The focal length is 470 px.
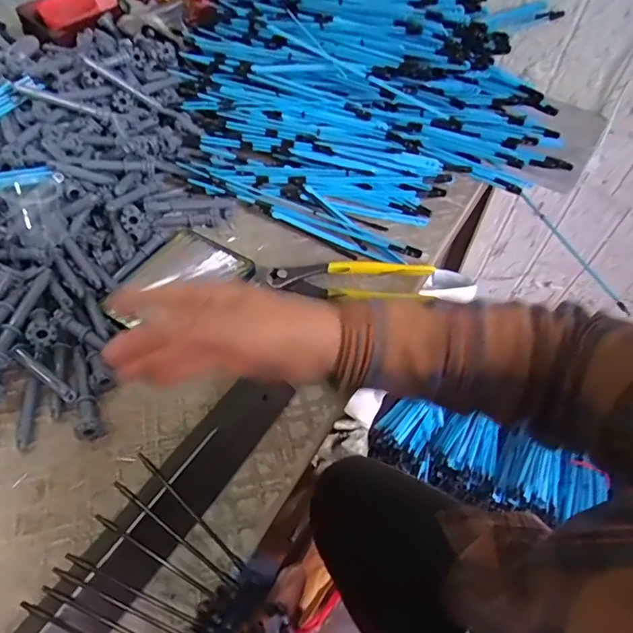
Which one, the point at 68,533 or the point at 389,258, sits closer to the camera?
the point at 68,533

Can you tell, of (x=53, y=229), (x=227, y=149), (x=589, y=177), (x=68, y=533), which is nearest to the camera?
(x=68, y=533)

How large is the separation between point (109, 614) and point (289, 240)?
0.356 m

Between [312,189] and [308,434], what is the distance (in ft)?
0.915

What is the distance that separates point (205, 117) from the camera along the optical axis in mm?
584

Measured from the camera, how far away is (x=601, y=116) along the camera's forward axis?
624 mm

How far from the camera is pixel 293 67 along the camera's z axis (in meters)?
0.561

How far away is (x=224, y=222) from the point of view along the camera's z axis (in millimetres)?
516

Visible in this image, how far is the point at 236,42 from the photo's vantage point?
0.603m

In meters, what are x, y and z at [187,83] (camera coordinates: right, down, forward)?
(-0.161, -0.292, 0.588)

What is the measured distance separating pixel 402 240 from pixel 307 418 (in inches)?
8.88

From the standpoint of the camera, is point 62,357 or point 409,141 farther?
point 409,141

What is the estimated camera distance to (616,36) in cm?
54.0

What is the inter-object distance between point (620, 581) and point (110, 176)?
53.9 centimetres

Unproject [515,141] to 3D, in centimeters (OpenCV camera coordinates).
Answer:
(22.8, -20.0, 54.0)

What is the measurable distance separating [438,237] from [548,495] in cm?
60.2

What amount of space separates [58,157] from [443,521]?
57.4 cm

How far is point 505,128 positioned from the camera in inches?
21.45

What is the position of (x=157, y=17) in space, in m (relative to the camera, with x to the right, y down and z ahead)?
(-0.211, -0.395, 0.622)

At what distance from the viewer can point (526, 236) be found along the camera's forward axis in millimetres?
818

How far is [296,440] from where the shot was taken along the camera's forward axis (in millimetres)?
378

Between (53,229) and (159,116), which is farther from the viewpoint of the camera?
(159,116)

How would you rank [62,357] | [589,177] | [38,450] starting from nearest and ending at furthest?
[38,450], [62,357], [589,177]
